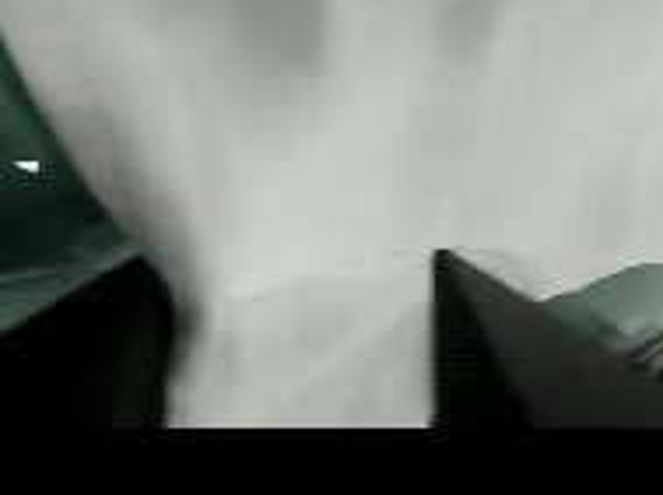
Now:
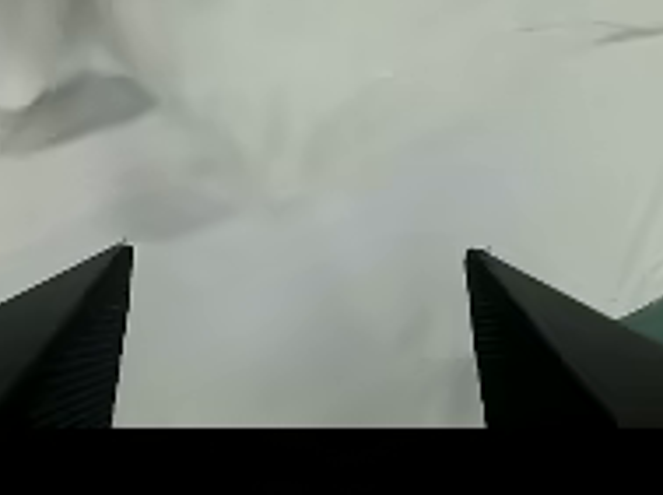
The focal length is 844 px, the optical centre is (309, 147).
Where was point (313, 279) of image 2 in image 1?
[440, 15]
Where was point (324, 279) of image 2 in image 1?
[449, 23]
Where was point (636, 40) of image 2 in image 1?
out of view
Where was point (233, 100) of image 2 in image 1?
out of view
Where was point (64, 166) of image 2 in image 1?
out of view
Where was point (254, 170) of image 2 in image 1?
out of view
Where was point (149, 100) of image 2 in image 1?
out of view
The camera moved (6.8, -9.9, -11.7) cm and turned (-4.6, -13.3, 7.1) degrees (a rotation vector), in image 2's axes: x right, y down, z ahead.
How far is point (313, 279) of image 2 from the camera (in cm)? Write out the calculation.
Same point in image 1: (440, 15)
Lens distortion: small
Corrected for the turn = (440, 15) rotated by (4.6, 13.3, -7.1) degrees = (632, -96)
Shift in y = -96 - 279 = -375 px
Pixels from centre = -96 - 147 = -243 px
Depth = (focal length * move down - pixels from centre * move ahead) / shift = (844 * (-9.9) - (-243) * (-11.7)) / (-375) = (-8355.6 - 2843.1) / (-375) = -11198.7 / (-375) = 29.9 cm
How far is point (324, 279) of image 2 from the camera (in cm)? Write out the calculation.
Same point in image 1: (449, 23)
Lens distortion: small
Corrected for the turn = (449, 23) rotated by (4.6, 13.3, -7.1) degrees = (643, -89)
Shift in y = -89 - 279 = -368 px
Pixels from centre = -89 - 147 = -236 px
Depth = (focal length * move down - pixels from centre * move ahead) / shift = (844 * (-9.9) - (-236) * (-11.7)) / (-368) = (-8355.6 - 2761.2) / (-368) = -11116.8 / (-368) = 30.2 cm
